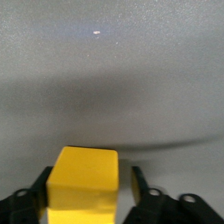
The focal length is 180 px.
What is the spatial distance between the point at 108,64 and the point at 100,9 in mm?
38

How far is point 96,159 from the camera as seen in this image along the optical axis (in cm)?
14.0

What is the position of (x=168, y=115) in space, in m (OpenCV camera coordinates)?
(0.046, 0.003, 0.152)

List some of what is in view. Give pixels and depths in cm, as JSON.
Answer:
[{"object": "block", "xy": [83, 183], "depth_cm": 11.6}]

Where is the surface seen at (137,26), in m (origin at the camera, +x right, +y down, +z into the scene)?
(0.018, -0.061, 0.130)

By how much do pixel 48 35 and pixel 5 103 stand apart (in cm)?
6.8

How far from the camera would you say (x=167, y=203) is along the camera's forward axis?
0.357 ft

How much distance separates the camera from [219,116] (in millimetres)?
152

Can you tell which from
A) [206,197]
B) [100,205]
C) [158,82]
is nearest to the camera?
[100,205]

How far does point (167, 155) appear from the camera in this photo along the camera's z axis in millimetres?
164

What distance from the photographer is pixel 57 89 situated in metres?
0.14

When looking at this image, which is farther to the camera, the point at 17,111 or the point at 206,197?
the point at 206,197

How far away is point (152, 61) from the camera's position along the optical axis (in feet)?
0.45

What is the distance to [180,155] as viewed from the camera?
16.4 cm

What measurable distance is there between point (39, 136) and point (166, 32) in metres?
0.13

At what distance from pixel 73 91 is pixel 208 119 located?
11.4 cm

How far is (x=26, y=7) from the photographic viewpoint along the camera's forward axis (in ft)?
0.41

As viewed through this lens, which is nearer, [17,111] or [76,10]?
[76,10]
